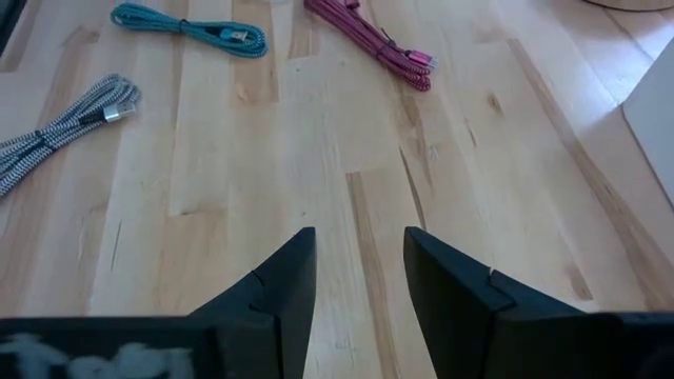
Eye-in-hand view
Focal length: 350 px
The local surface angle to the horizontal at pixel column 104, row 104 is 3 degrees.
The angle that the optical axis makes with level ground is 62 degrees.
